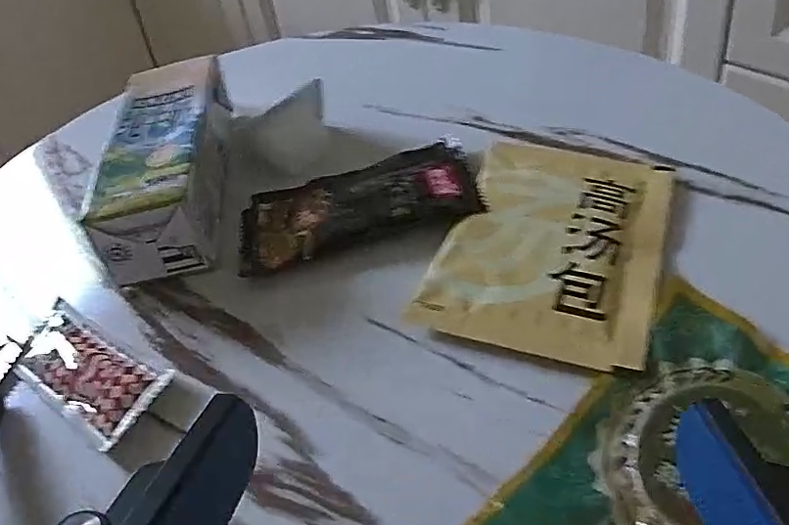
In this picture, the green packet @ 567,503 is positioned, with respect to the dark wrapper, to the right.
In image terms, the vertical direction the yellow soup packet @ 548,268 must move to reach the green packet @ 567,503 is down.
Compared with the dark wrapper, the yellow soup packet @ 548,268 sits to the right in the photo.
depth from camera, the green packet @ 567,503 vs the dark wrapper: closer
